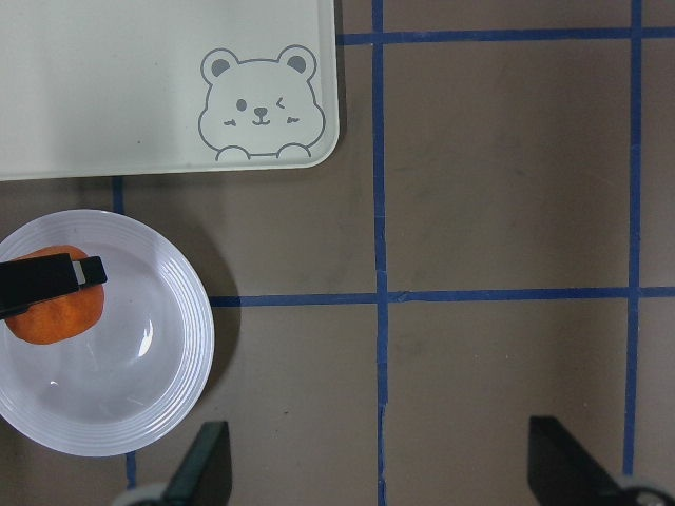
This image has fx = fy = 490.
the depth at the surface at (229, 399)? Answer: Around 0.471 m.
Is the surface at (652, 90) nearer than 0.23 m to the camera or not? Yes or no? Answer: No.
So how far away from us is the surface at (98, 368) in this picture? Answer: Around 0.464 m.
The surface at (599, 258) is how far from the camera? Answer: Around 0.460 m.
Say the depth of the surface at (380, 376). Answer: Around 0.469 m.
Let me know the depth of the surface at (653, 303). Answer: Around 0.462 m.
